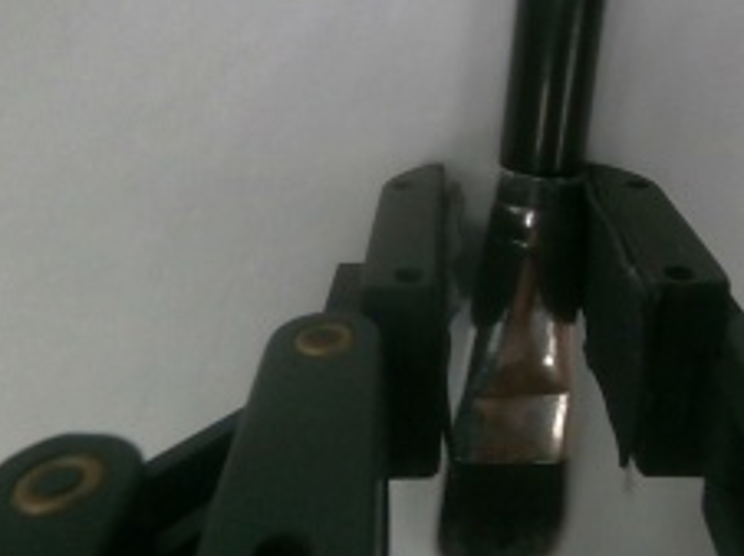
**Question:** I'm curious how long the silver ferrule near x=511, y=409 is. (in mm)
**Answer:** 36 millimetres

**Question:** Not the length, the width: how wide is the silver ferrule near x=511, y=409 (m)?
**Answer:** 0.012 metres

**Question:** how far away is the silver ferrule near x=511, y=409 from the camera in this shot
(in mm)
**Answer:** 89 millimetres

